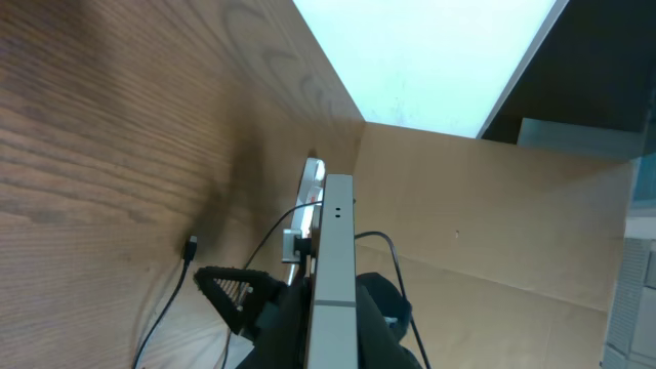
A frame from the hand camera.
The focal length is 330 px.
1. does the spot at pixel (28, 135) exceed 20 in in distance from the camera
Nope.
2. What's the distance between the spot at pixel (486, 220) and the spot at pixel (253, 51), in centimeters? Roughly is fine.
82 cm.
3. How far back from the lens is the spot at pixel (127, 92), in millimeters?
286 mm.
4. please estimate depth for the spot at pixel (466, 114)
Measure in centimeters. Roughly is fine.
87 cm.
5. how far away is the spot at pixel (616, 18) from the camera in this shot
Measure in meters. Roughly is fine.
0.50 m.
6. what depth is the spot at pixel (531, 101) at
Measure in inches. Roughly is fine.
32 in.
